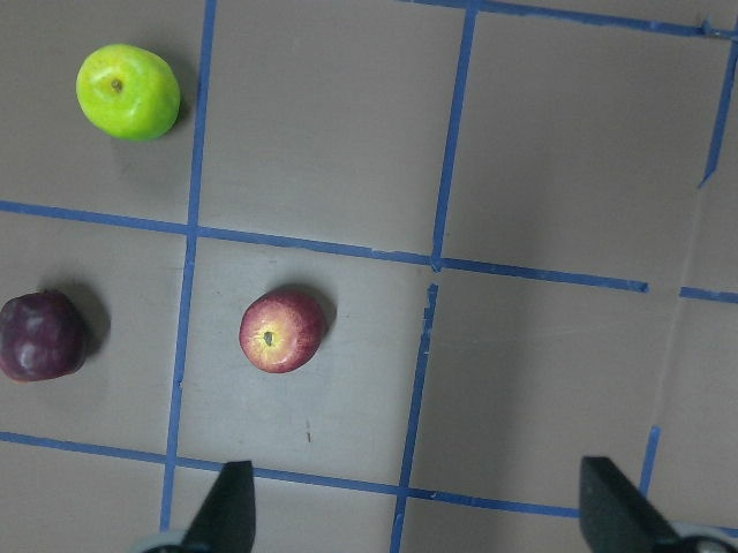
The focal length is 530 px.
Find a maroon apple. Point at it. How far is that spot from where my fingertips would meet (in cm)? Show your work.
Where the fingertips would meet: at (413, 470), depth ≈ 16.0 cm
Maroon apple: at (40, 336), depth ≈ 47.5 cm
Forward = object depth − fingertip depth = 47.5 − 16.0 = 31.5 cm
Right of the fingertips ≈ -30.7 cm
Down from the fingertips ≈ -0.5 cm
Total distance = √(forward² + right² + down²) = √(31.5² + (-30.7)² + (-0.5)²) = 44.0 cm
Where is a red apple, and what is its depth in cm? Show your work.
Position in the image: (281, 332)
Edge pixels: (250, 362), (314, 298)
Span in the image = √((314 − 250)² + (362 − 298)²) = 91 px
Physical span ≈ 8.2 cm
Distance from the camera = focal length × physical span / span in the image = 530 × 8.2 / 91 = 47.8 cm
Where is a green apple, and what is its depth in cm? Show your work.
Position in the image: (128, 90)
Edge pixels: (119, 138), (137, 47)
Span in the image = √((137 − 119)² + (138 − 47)²) = 93 px
Physical span ≈ 7.8 cm
Distance from the camera = focal length × physical span / span in the image = 530 × 7.8 / 93 = 44.5 cm
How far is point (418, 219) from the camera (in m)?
0.512
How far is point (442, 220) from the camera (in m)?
0.511
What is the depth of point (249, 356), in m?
0.474
